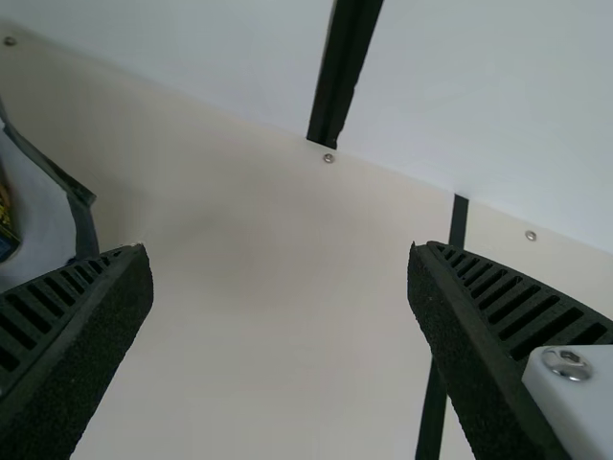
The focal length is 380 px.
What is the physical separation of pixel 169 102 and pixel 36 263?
239 millimetres

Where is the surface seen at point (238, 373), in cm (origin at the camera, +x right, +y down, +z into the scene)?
(-5.6, 11.8, 30.8)

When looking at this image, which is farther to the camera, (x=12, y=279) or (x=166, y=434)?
(x=12, y=279)

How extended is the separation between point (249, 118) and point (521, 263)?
1.190ft

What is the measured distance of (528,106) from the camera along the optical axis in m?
0.347

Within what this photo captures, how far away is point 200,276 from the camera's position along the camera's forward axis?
34.8 cm

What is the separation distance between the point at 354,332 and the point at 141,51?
403 mm

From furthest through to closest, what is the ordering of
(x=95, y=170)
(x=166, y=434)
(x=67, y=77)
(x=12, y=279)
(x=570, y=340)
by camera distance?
1. (x=67, y=77)
2. (x=95, y=170)
3. (x=12, y=279)
4. (x=166, y=434)
5. (x=570, y=340)

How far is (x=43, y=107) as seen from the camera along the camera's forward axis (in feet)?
1.393

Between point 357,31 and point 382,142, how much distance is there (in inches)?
5.10

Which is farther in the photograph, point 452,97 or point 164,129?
point 164,129

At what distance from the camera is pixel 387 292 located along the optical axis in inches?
14.61

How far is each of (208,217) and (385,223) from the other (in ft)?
0.623

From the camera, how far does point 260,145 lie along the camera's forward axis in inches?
17.66

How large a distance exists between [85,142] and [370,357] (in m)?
0.372

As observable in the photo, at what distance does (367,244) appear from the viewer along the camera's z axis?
0.398m

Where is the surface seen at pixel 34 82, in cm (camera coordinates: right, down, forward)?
(-32.4, -17.4, 44.3)

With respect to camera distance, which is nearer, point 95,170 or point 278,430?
point 278,430

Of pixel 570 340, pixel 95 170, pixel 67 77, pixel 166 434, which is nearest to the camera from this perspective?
pixel 570 340

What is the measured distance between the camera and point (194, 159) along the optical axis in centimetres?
42.0

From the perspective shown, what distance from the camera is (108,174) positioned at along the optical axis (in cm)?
39.1

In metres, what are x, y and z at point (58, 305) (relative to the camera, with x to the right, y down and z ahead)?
(-0.055, 0.017, 0.082)

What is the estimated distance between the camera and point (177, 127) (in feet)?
1.448
